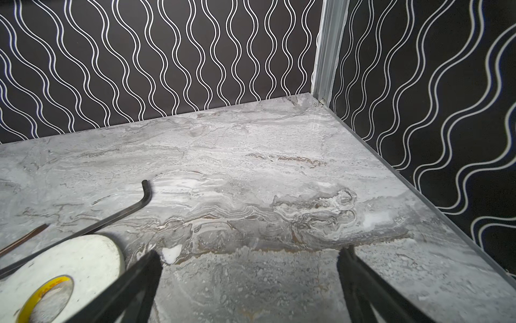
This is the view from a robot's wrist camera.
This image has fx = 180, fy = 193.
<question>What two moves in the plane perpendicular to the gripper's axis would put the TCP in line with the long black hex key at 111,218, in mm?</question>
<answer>166mm to the left / 75mm down</answer>
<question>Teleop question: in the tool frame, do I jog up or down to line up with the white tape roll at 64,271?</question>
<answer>down</answer>
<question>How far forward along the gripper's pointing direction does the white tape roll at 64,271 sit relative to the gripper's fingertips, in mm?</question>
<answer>52mm</answer>
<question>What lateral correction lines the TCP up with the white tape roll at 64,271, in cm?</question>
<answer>18.1cm to the left</answer>
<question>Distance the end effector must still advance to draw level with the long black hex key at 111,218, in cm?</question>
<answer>10.6cm</answer>
